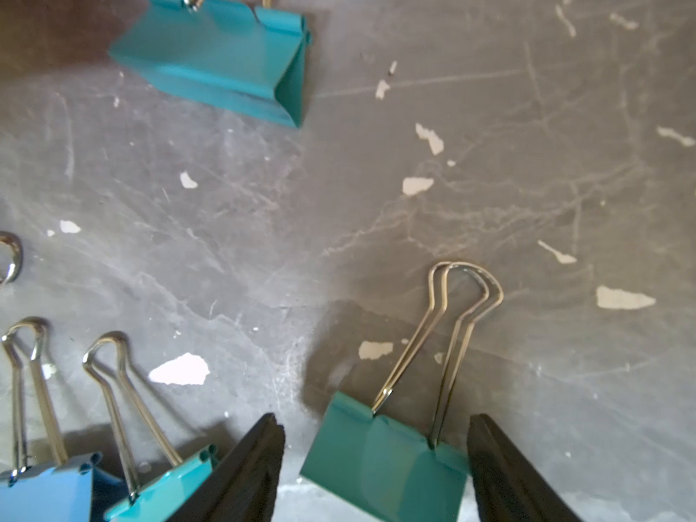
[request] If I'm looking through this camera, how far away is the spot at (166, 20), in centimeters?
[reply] roughly 9.1 cm
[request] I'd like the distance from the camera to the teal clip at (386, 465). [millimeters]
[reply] roughly 91 mm
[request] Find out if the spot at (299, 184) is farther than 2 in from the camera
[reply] yes
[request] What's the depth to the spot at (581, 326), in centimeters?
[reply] roughly 8.7 cm
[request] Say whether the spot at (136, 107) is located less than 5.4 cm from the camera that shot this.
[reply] no
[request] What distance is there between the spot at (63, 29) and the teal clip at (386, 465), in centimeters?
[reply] roughly 17.7 cm
